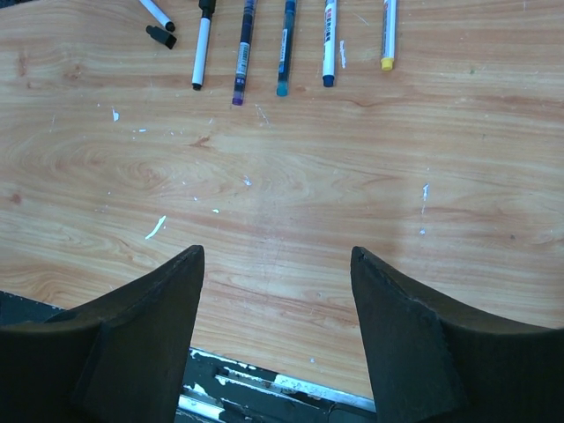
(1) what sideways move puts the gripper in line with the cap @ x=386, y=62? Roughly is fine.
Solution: To line the gripper up with the cap @ x=386, y=62, it needs to move 0.10m to the right.
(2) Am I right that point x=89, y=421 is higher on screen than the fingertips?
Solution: No.
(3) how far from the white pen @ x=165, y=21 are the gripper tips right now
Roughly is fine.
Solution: The straight-line distance between the gripper tips and the white pen @ x=165, y=21 is 0.32m.
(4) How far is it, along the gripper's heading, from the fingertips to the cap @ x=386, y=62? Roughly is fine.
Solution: Projected onto the approach axis, the distance from the fingertips to the cap @ x=386, y=62 comes to 0.20m.
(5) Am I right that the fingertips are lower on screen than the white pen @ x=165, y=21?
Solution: Yes.
